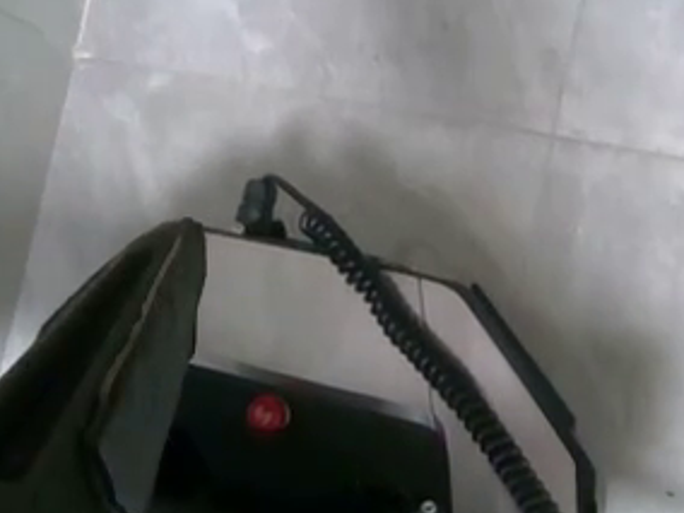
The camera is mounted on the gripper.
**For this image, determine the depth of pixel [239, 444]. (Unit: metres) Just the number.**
0.560

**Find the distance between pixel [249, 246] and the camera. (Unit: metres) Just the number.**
0.573

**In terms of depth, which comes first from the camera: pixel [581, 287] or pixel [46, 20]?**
pixel [581, 287]

